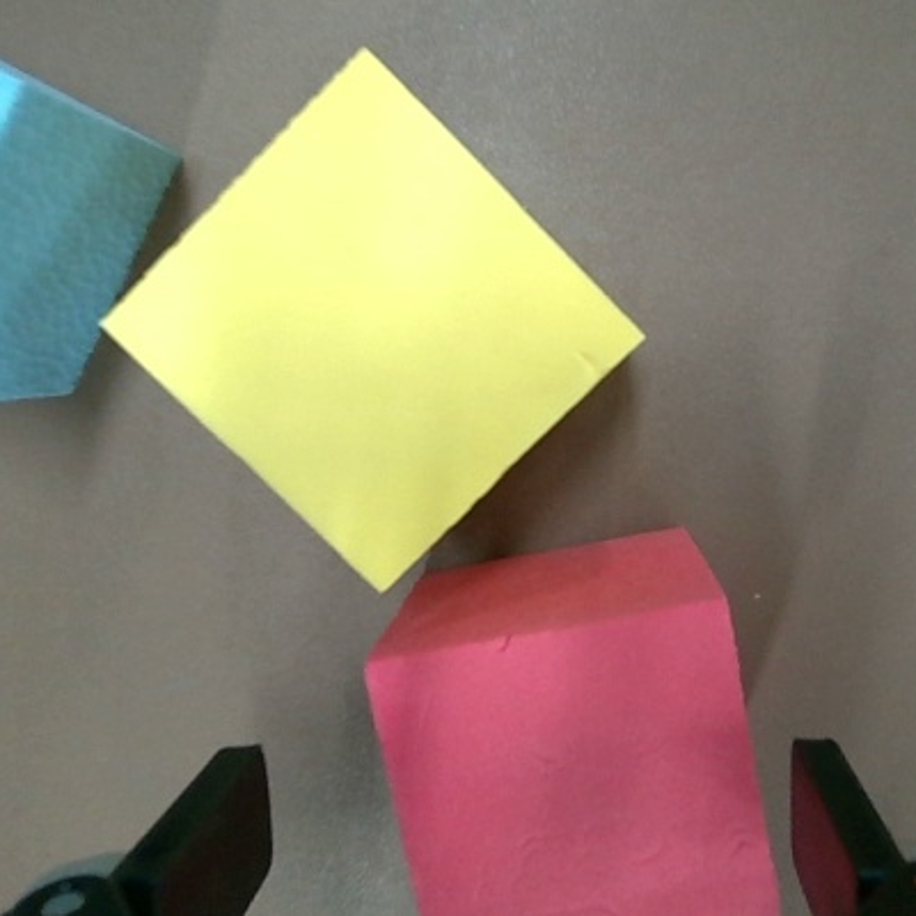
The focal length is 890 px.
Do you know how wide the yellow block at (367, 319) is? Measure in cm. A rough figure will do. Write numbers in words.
Six centimetres.
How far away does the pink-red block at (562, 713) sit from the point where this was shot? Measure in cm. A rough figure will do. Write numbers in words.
Fifteen centimetres.
